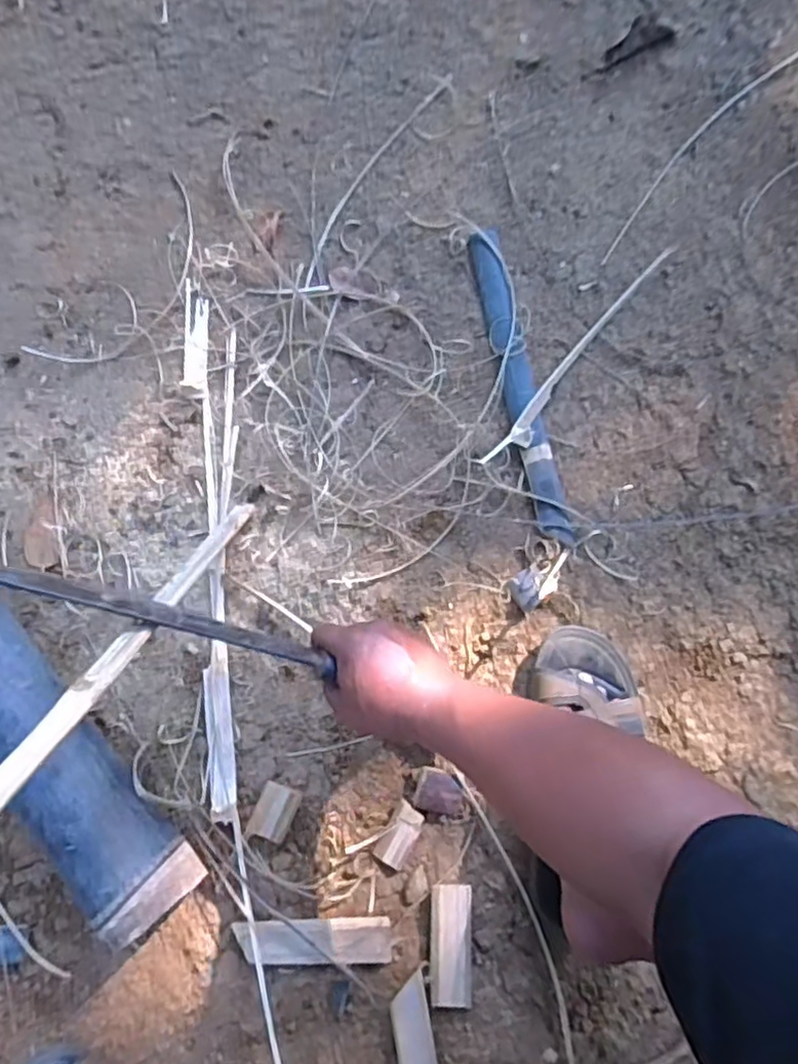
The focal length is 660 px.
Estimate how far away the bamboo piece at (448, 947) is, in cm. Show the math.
Edges: (450, 883), (450, 1009)
Physical size ≈ 11.7 cm
Size in the image = 1009 - 883 = 126 px
Distance = focal length × physical size / size in the image = 660 × 11.7 / 126 = 61.3 cm
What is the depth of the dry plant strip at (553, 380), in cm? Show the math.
Edges: (669, 247), (487, 463)
Physical size ≈ 31.4 cm
Size in the image = √((669 - 487)² + (463 - 247)²) = 282 px
Distance = focal length × physical size / size in the image = 660 × 31.4 / 282 = 73.5 cm
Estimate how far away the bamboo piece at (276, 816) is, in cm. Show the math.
Edges: (286, 785), (262, 839)
Physical size ≈ 5.7 cm
Size in the image = √((286 - 262)² + (839 - 785)²) = 59 px
Distance = focal length × physical size / size in the image = 660 × 5.7 / 59 = 63.8 cm
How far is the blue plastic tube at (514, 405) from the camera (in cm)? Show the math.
Edges: (478, 233), (559, 541)
Physical size ≈ 35.5 cm
Size in the image = √((559 - 478)² + (541 - 233)²) = 318 px
Distance = focal length × physical size / size in the image = 660 × 35.5 / 318 = 73.7 cm
